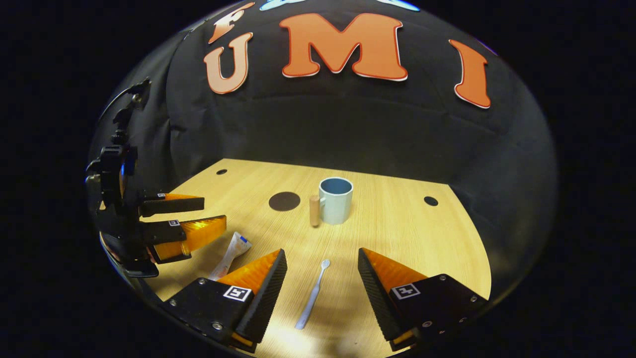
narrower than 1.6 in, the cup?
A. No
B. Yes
A
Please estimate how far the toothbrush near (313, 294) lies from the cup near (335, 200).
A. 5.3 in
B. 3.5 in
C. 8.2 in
C
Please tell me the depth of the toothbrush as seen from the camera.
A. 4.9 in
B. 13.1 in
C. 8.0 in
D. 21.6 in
C
